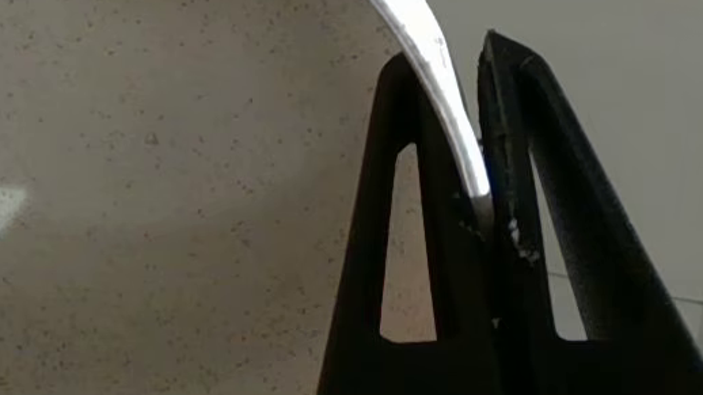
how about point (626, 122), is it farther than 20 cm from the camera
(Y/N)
Y

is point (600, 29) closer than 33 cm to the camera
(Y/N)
Y

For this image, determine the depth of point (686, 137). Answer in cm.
26.6 cm, roughly.

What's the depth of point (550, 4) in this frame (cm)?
24.8 cm.

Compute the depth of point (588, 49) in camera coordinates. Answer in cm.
I'd say 25.4 cm.

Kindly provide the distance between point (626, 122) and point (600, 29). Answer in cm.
approx 3.5 cm

